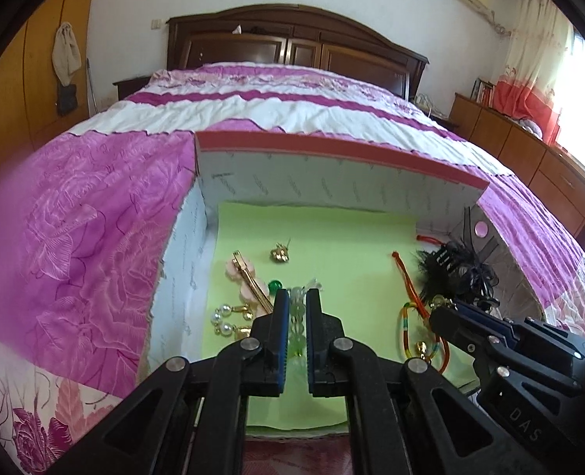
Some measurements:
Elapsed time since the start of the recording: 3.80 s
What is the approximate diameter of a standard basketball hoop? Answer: A standard basketball hoop has an inner diameter of approximately 46 centimetres (18 inches).
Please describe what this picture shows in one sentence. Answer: A black robotic gripper reaches into an open white box with a green lining that holds small jewellery and hair accessories, with a bed covered in purple and pink floral bedding around it.
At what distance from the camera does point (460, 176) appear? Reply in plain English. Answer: About 17.5 cm from the camera.
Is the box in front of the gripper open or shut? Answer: The box is open.
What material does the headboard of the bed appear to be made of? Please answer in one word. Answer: Wood
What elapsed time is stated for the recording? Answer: 3.80 s
